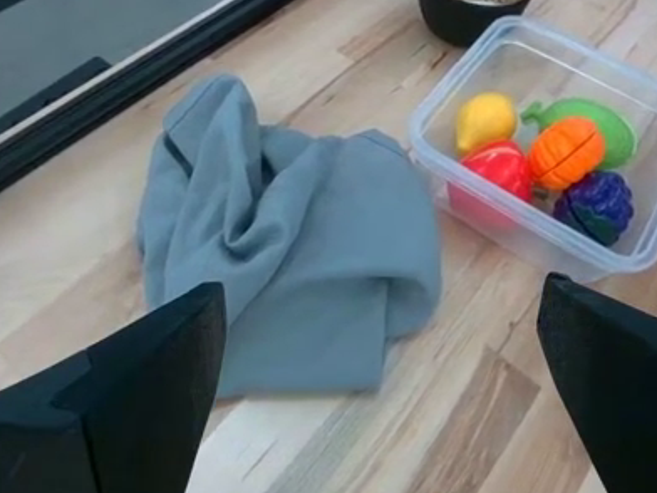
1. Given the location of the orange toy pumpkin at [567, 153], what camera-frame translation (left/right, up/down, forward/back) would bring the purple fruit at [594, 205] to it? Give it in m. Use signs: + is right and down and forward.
-0.015, -0.034, 0.007
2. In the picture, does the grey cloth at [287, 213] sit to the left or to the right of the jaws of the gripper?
left
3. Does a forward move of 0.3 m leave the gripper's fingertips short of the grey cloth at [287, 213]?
no
